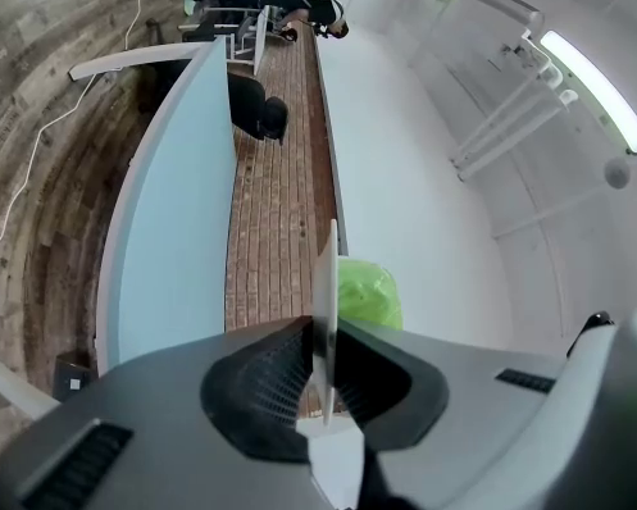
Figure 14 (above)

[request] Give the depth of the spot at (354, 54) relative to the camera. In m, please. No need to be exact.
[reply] About 1.7 m
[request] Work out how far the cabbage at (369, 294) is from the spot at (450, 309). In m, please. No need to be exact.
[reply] About 1.4 m
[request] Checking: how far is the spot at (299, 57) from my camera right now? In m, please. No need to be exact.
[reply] About 1.6 m
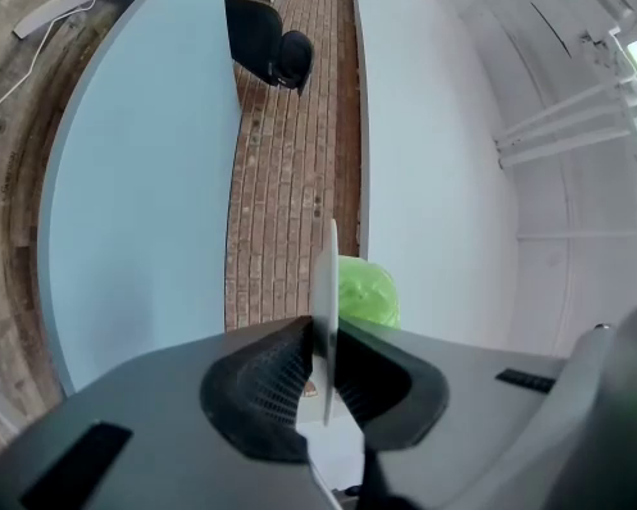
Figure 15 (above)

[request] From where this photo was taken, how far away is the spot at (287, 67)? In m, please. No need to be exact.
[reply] About 0.5 m
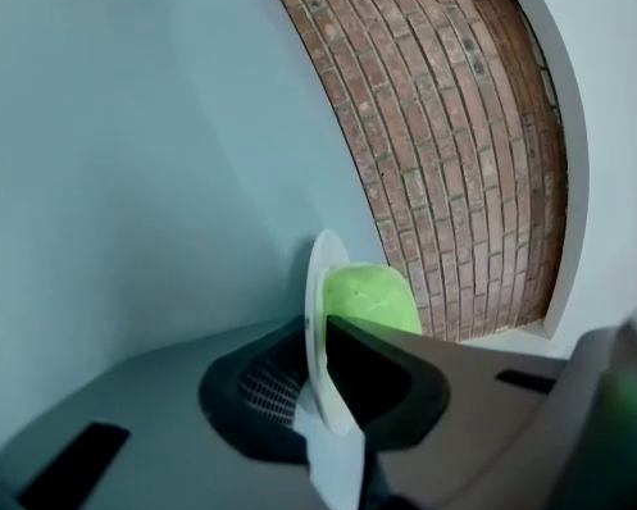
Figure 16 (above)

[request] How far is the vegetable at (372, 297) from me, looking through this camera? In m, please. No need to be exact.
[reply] About 0.1 m
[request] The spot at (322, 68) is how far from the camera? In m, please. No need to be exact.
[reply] About 0.4 m
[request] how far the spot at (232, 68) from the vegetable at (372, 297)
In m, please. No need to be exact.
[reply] About 0.2 m
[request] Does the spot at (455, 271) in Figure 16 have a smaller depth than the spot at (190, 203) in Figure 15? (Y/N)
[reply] N
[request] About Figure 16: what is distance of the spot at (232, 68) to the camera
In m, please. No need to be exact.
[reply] About 0.1 m
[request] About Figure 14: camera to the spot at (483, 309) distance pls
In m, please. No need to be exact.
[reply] About 1.3 m
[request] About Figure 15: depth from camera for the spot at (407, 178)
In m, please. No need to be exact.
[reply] About 0.9 m
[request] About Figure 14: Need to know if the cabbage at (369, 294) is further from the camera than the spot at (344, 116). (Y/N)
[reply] N
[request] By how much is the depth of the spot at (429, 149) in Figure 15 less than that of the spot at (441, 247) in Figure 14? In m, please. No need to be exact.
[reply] 0.3 m
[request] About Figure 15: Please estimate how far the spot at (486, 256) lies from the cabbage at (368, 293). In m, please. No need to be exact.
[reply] About 1.6 m
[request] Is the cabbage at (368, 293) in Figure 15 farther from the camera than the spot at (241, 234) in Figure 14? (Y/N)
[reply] N
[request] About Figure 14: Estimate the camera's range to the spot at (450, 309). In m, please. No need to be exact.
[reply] About 1.2 m
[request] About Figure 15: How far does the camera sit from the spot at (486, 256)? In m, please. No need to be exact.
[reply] About 1.1 m
